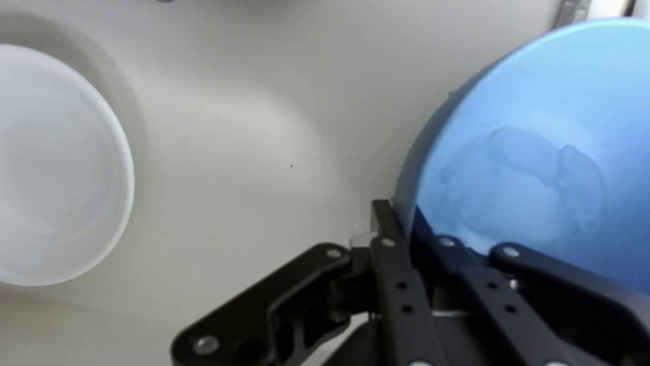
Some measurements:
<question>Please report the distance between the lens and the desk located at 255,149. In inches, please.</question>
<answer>9.5 inches.</answer>
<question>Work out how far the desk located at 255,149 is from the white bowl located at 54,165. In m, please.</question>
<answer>0.123 meters.</answer>
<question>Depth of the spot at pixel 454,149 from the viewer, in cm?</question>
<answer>19.2 centimeters.</answer>
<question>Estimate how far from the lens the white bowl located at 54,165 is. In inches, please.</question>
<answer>9.4 inches.</answer>
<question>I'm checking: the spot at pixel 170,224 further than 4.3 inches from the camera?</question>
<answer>Yes.</answer>
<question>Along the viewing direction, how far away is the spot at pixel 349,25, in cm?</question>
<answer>22.5 centimeters.</answer>
